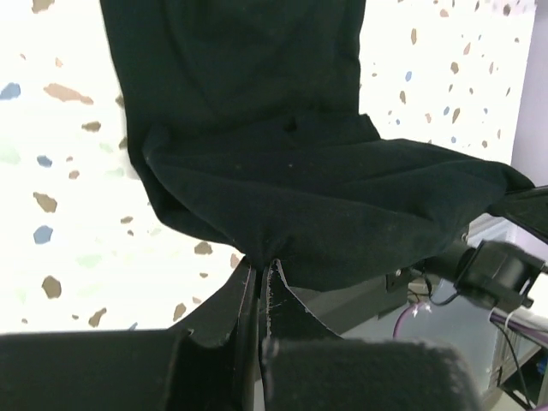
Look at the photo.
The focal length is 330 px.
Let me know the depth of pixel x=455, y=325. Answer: 0.661 m
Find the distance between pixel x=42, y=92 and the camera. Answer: 0.231 m
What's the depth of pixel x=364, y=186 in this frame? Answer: 0.215 m
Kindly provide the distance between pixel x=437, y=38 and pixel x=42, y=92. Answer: 0.441 m
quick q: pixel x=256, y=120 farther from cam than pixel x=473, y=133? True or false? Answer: false
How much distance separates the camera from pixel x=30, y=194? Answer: 0.243 m
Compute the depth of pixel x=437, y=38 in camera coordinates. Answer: 0.426 m
